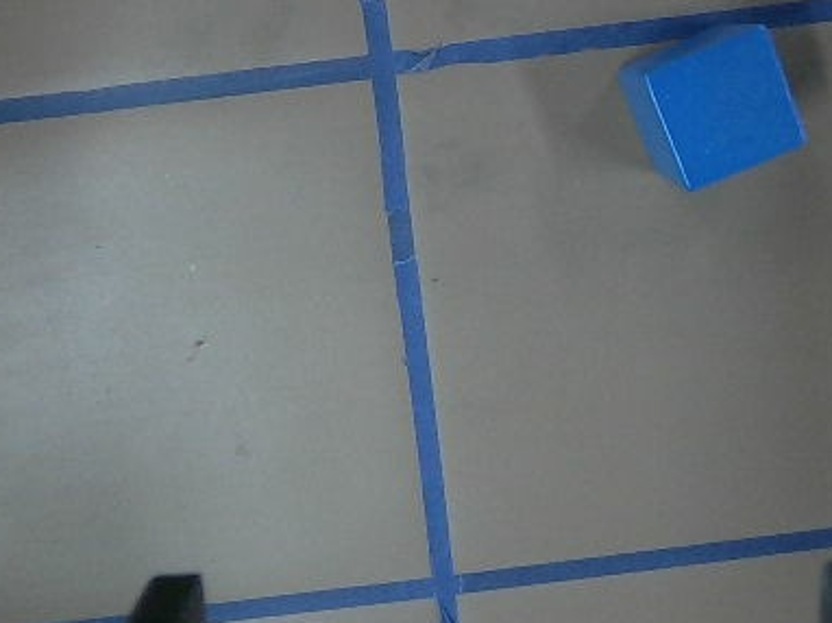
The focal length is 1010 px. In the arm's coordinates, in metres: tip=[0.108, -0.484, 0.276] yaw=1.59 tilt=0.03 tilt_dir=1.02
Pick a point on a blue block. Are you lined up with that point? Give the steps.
Blue block: at (715, 107)
Going straight down, the gripper lands at: (443, 277)
Error right in the picture ≈ 0.101 m
Error up in the picture ≈ 0.072 m
Picture right, in the arm's axes = (cos(yaw), sin(yaw)) = (cos(1.59), sin(1.59)) = (-0.019, 1.000)
Picture up, in the arm's axes = (-sin(yaw), cos(yaw)) = (-1.000, -0.019)
Move = error right × picture right + error up × picture up = 0.101 × (-0.019, 1.000) + 0.072 × (-1.000, -0.019) = (-0.074, 0.100) m
New position = tip + move = (0.108, -0.484) + (-0.074, 0.100) = (0.034, -0.384) m
Length of the move = √((-0.074)² + 0.100²) = 0.124 m
Lined up (within 0.02 m)? 0.124 ≥ 0.02, so no
